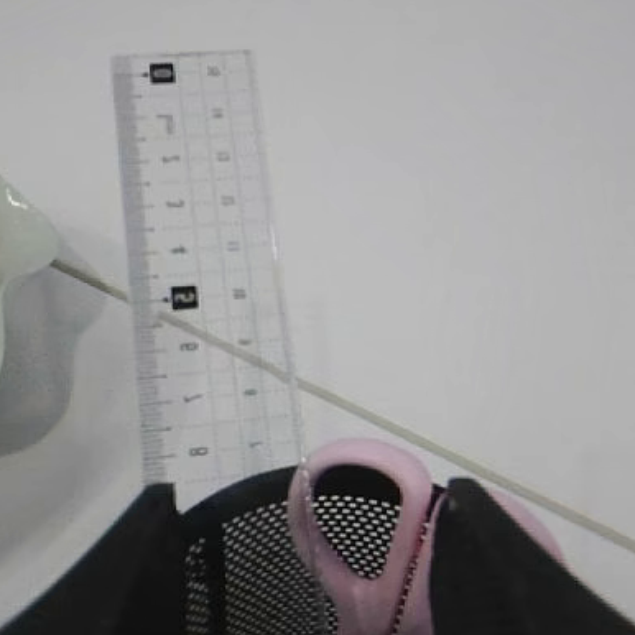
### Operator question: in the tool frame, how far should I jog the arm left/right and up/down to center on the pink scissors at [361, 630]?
It's 1.1 centimeters right and 4.4 centimeters down.

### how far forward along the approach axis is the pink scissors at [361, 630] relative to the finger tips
It's 1.9 centimeters.

